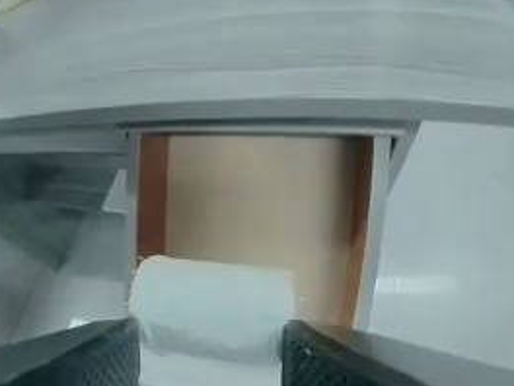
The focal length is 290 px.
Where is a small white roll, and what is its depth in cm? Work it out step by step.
Position in the image: (189, 307)
Edges: (205, 355), (216, 264)
Size in the image = sqrt((216 - 205)^2 + (355 - 264)^2) = 92 px
Real size: about 2.8 cm
Depth = focal length * real size / size in the image = 290 * 2.8 / 92 = 8.8 cm
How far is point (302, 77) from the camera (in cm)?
12.7
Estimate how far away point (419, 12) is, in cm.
14.0
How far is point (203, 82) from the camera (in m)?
0.140
